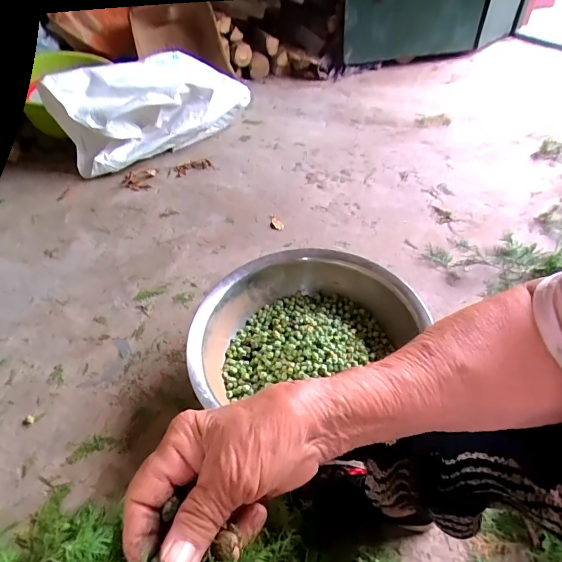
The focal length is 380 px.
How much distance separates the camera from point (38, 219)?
1217mm

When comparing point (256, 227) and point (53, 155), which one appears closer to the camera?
point (256, 227)

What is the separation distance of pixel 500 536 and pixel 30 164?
1.809m

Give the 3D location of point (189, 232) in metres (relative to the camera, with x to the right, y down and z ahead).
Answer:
(-0.281, -0.147, 1.163)

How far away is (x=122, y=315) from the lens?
94.2 centimetres

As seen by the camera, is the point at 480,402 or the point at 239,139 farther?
the point at 239,139

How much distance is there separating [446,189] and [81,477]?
1242mm

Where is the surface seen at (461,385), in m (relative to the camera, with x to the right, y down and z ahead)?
(0.115, 0.067, 0.242)

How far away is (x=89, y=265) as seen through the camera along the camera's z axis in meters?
1.078

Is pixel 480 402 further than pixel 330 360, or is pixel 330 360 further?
pixel 330 360

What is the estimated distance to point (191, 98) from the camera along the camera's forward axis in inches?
55.50

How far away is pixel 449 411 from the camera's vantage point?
0.799ft

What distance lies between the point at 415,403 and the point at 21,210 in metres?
1.421

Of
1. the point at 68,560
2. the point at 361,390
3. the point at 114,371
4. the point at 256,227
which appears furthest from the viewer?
the point at 256,227

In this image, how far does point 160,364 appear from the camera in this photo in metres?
0.852

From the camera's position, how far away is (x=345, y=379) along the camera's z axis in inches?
9.22

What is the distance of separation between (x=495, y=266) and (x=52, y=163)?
5.138 ft

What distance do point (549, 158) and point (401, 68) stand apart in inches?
37.20

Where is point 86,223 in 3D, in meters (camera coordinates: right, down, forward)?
(-0.607, -0.179, 1.186)

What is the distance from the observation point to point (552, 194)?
1.173 metres

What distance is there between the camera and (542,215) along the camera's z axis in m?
1.108

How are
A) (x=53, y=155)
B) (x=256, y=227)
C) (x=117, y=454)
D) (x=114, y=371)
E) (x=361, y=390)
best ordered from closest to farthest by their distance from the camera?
(x=361, y=390)
(x=117, y=454)
(x=114, y=371)
(x=256, y=227)
(x=53, y=155)

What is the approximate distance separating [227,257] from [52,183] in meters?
0.766
